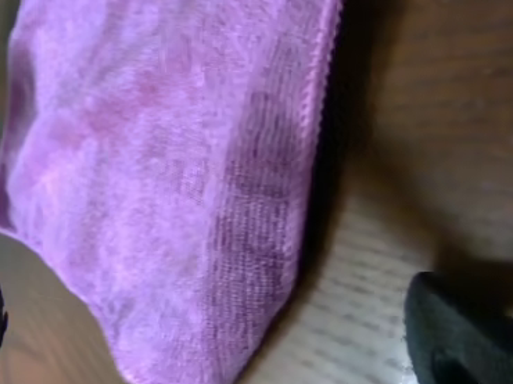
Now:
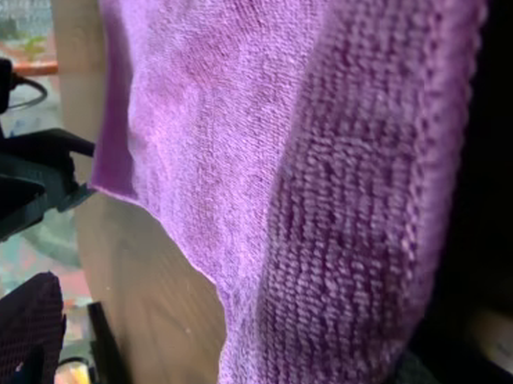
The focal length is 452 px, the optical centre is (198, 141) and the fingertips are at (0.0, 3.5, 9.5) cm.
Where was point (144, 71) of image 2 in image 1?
[48, 120]
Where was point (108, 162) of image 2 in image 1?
out of view
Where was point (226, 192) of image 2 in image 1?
[110, 223]
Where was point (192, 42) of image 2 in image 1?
[100, 105]
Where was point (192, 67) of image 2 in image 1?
[96, 123]
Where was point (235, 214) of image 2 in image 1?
[115, 240]
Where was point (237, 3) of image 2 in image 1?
[142, 86]
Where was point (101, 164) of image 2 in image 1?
out of view
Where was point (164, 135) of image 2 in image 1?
[56, 176]
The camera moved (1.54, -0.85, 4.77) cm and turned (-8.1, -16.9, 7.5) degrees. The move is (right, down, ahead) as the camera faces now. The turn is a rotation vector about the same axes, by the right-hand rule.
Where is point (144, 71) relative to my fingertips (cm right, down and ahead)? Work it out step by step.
In image 1: (48, 120)
Lens distortion: small
Corrected for the turn = (48, 120) rotated by (8.1, 16.9, -7.5) degrees = (180, 68)
Disparity in x = 180 − 144 = 36 px
Pixels from centre = 180 − 198 = -18 px
Depth = (focal length × move right − pixels from centre × move ahead) / disparity = (452 × 1.54 − (-18) × 4.77) / 36 = (696.08 − (-85.86)) / 36 = 781.94 / 36 = 21.7 cm
Right of the camera = (x − centre x) × depth / focal length = (144 − 198) × 21.7 / 452 = -2.6 cm
Down from the camera = (y − centre y) × depth / focal length = (71 − 141) × 21.7 / 452 = -3.4 cm
Offset = (right, down, depth) − fingertips = (-2.6, -3.4, 21.7) − (0.0, 3.5, 9.5) = (-2.6, -6.9, 12.2) cm
Would closing now pinch that exact spot? no
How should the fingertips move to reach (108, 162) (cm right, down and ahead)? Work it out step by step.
In image 1: out of view, so can't triangulate
Depth by eye ≈ 30.0 cm
Right of the camera = (x − centre x) × depth / focal length = (108 − 198) × 30.0 / 452 = -6.0 cm
Down from the camera = (y − centre y) × depth / focal length = (162 − 141) × 30.0 / 452 = 1.4 cm
Offset = (right, down, depth) − fingertips = (-6.0, 1.4, 30.0) − (0.0, 3.5, 9.5) = (-6.0, -2.1, 20.5) cm
Would closing now pinch that exact spot? no
